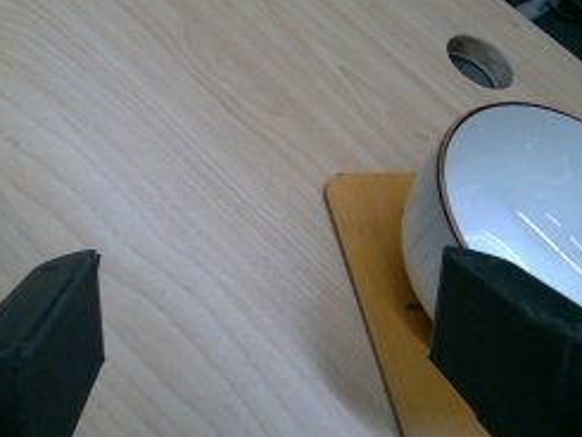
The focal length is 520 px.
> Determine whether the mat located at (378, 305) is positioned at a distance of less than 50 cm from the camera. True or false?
True.
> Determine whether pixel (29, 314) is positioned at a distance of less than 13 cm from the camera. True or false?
True.
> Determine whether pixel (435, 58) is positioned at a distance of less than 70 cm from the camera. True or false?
True.
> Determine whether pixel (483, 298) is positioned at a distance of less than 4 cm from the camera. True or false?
False.
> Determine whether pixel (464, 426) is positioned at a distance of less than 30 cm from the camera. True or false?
True.
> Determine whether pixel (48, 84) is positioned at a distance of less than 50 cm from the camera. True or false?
True.
